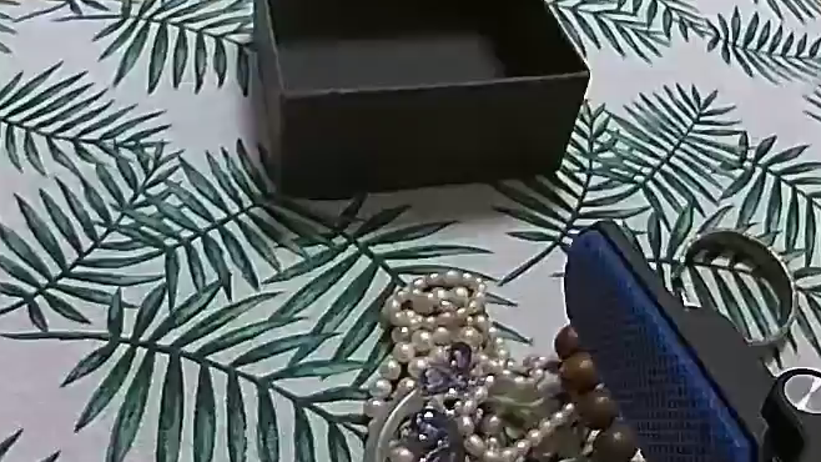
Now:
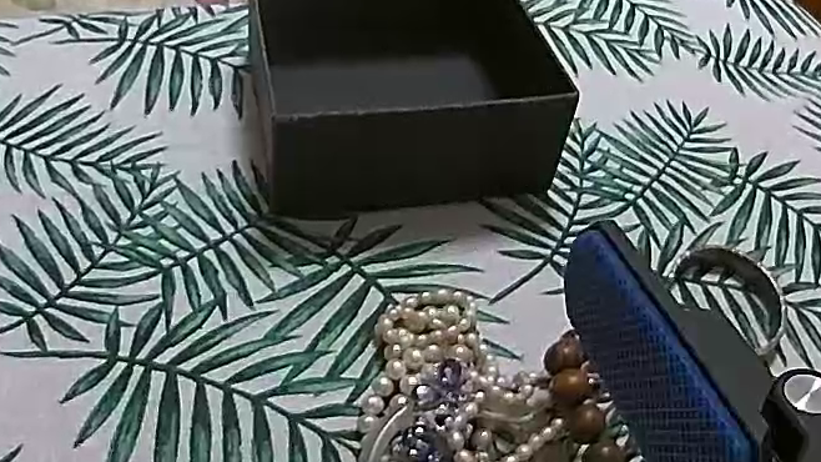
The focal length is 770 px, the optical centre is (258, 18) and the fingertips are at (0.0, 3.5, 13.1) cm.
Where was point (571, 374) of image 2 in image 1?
[582, 359]
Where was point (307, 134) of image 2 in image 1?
[314, 112]
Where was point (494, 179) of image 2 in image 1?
[504, 159]
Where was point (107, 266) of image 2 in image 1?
[110, 246]
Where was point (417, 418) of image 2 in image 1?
[426, 403]
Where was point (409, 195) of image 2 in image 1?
[418, 174]
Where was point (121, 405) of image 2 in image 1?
[124, 387]
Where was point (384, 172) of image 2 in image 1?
[392, 151]
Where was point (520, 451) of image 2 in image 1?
[531, 436]
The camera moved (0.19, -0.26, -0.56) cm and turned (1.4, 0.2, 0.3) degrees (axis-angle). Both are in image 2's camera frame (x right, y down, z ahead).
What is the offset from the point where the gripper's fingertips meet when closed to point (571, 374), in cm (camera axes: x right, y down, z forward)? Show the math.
Match in image 1: (582, 359)
Lens distortion: too large to triangulate
Depth by eye: about 21.4 cm
Right of the camera: about 10.1 cm
Down from the camera: about 11.5 cm
Offset = (right, down, depth) - fingertips = (10.1, 11.5, 21.4) - (0.0, 3.5, 13.1) = (10.1, 8.0, 8.3) cm
Between the fingers? no
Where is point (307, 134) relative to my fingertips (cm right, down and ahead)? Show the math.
Match in image 1: (314, 112)
Lens distortion: small
Without the rotation = (314, 112) rotated by (-1.4, -0.2, -0.3) degrees = (312, 131)
Shift in x = 312 - 307 = 5 px, too small to triangulate
Depth by eye: about 28.8 cm
Right of the camera = (x - centre x) * depth / focal length = (307 - 258) * 28.8 / 770 = 1.8 cm
Down from the camera = (y - centre y) * depth / focal length = (134 - 18) * 28.8 / 770 = 4.3 cm
Offset = (right, down, depth) - fingertips = (1.8, 4.3, 28.8) - (0.0, 3.5, 13.1) = (1.8, 0.8, 15.7) cm
Between the fingers? no
